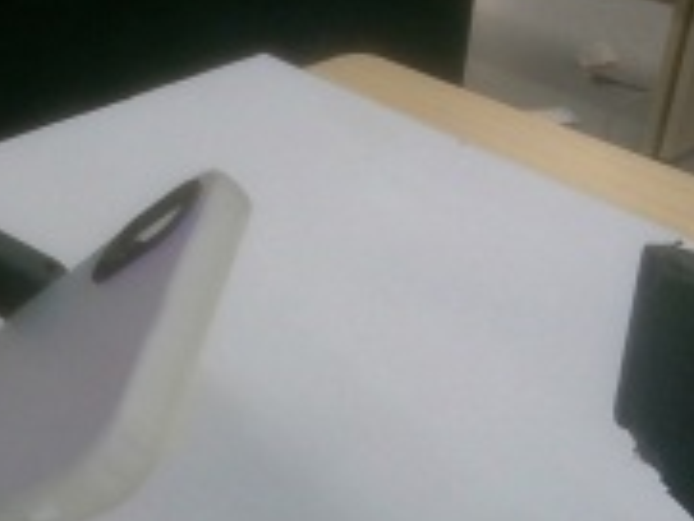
Along the camera's viewing axis, pixel (90, 36) is 1.18m out.
Comparing pixel (17, 86) with pixel (243, 473), the object at greater depth is pixel (17, 86).
Looking at pixel (21, 5) and pixel (485, 346), the camera sits closer to pixel (485, 346).
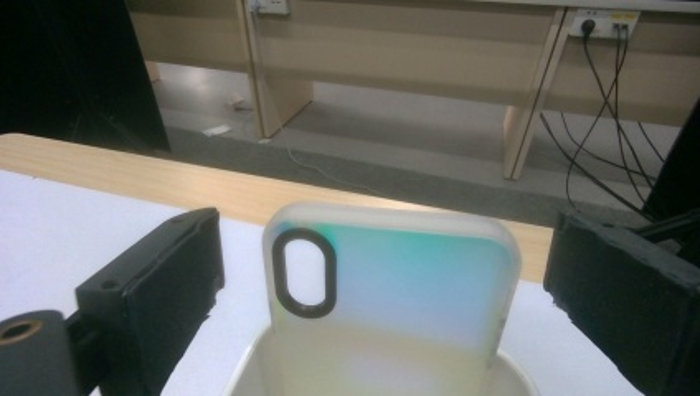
Along the camera's viewing axis, pixel (471, 236) is 0.10m out.
Comparing pixel (165, 192) with pixel (61, 83), the object at greater depth is pixel (61, 83).
Looking at pixel (438, 152) and pixel (677, 225), the camera sits closer to pixel (677, 225).
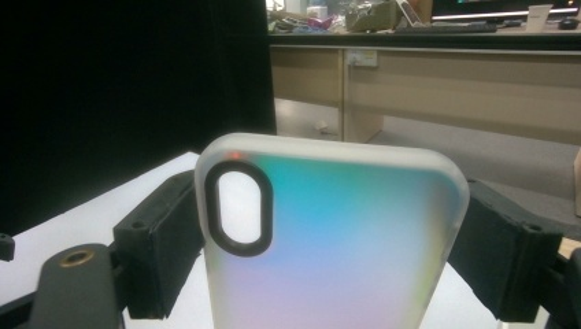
Along the camera's viewing axis, pixel (30, 156) is 0.95m out.
Comparing pixel (233, 269) with pixel (66, 40), the object at greater depth is pixel (66, 40).
Looking at pixel (351, 204) and pixel (240, 74), the camera sits closer to pixel (351, 204).
